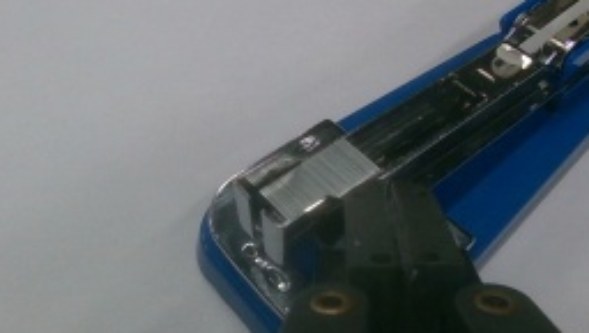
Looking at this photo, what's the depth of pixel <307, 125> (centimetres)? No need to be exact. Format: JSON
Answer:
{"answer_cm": 16}
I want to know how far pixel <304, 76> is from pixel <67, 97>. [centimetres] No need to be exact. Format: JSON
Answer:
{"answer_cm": 8}
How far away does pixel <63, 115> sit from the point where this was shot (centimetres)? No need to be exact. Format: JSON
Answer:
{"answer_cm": 17}
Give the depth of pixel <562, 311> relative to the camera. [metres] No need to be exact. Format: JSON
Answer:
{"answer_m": 0.12}
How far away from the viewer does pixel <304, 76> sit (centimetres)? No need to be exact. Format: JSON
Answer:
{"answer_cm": 18}
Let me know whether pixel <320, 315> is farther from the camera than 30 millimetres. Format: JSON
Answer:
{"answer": true}
